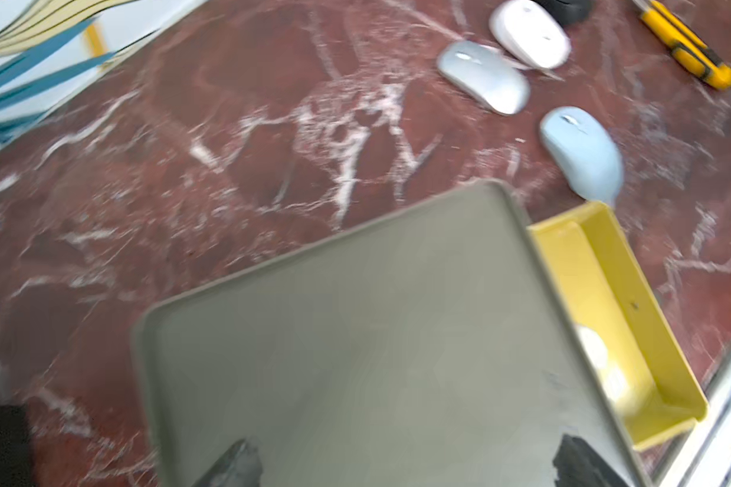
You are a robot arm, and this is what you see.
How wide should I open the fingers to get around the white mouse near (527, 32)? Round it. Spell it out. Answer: Six centimetres
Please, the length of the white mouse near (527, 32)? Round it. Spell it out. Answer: Ten centimetres
